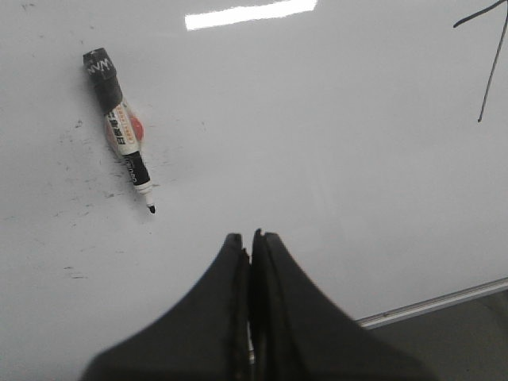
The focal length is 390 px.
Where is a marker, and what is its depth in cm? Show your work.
Location: (124, 128)
Opposite edges: (87, 53), (151, 190)
Span in the image = √((151 − 87)² + (190 − 53)²) = 151 px
Actual span ≈ 11.7 cm
Depth = focal length × actual span ÷ span in the image = 390 × 11.7 ÷ 151 = 30.2 cm
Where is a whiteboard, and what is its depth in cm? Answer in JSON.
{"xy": [320, 127], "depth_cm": 37.2}
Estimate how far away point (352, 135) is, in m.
0.382
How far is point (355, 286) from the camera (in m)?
0.439
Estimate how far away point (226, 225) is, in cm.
38.3
